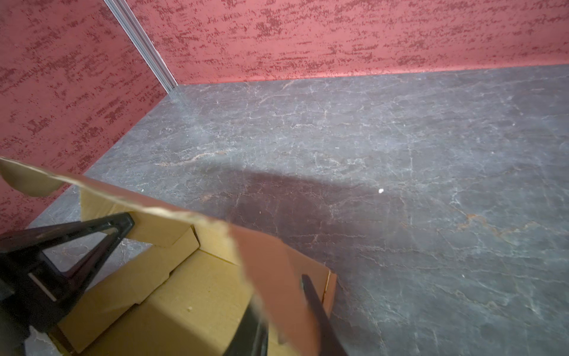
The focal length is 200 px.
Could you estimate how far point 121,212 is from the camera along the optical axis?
0.197 metres

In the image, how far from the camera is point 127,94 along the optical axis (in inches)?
24.28

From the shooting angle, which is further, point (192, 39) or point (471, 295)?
point (192, 39)

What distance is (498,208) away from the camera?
222 millimetres

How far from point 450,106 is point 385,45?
178mm

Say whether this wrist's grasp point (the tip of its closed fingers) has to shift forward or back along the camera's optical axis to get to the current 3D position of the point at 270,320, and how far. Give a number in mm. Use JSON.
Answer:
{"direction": "back", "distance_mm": 31}

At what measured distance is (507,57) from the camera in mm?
359

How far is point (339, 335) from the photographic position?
0.631ft

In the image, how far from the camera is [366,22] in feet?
1.293

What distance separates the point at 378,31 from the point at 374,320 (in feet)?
1.502

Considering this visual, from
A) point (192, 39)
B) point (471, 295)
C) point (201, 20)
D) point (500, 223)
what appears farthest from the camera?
point (192, 39)

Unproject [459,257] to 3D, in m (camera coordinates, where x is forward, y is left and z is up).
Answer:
(0.205, -0.183, -0.082)

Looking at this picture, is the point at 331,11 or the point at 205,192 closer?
the point at 205,192

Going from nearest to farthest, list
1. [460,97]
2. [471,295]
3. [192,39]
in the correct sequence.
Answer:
1. [471,295]
2. [460,97]
3. [192,39]

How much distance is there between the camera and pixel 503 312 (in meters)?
0.174

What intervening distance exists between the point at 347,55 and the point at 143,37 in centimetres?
61.1

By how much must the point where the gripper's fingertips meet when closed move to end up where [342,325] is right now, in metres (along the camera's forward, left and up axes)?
(0.102, -0.061, -0.090)

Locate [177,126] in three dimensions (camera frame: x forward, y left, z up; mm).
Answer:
(516, 268, 111)

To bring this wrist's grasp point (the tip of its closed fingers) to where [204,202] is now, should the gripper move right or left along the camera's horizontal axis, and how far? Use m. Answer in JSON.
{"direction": "left", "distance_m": 0.129}

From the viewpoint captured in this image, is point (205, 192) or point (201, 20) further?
point (201, 20)

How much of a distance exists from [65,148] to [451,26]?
88.4 cm

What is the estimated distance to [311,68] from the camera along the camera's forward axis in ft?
1.661

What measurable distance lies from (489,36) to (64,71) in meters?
0.905

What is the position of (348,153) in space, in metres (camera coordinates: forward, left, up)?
(0.322, -0.108, 0.028)

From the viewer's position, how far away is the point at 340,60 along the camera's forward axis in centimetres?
46.6

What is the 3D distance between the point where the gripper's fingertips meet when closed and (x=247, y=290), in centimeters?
16.0

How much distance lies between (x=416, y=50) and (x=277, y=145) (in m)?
0.330
